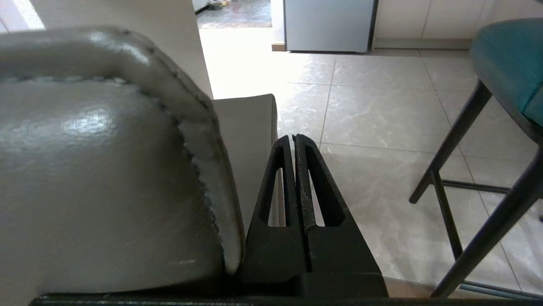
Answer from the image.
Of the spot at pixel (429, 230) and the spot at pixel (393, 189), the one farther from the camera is the spot at pixel (393, 189).
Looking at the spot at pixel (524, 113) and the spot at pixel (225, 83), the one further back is the spot at pixel (225, 83).
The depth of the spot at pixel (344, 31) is 6.7 ft.
